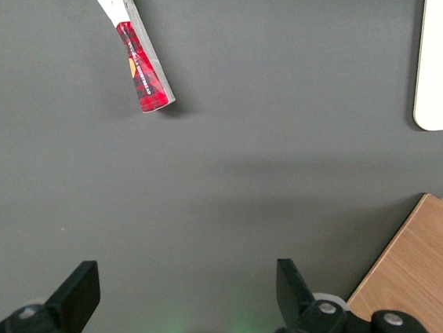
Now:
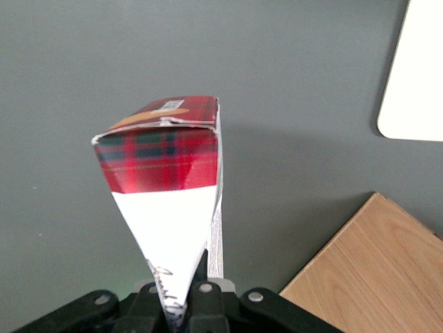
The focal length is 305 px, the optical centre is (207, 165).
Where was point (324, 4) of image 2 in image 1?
[335, 2]
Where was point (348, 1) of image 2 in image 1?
out of view
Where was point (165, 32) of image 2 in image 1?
[176, 55]
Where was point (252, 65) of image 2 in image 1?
[268, 75]
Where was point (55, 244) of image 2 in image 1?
hidden
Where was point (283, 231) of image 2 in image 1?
[327, 247]
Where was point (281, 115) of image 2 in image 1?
[307, 121]
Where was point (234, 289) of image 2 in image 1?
moved
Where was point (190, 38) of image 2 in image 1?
[201, 58]
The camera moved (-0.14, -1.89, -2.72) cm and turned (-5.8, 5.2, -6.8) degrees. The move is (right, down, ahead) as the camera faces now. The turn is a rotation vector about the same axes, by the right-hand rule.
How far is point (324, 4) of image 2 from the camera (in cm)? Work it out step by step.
Same point in image 1: (335, 2)
Lens distortion: small
Without the rotation = (335, 2) rotated by (5.8, -5.2, 6.8) degrees = (330, -17)
Shift in y = -17 - 4 = -21 px
Pixels from centre = -17 - 165 = -182 px
Depth = (focal length × move down - pixels from centre × move ahead) / shift = (305 × (-1.89) - (-182) × (-2.72)) / (-21) = (-576.45 - 495.04) / (-21) = -1071.49 / (-21) = 51.0 cm
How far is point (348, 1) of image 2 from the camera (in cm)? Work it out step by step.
Same point in image 1: out of view, so can't triangulate
Depth ≈ 50.4 cm
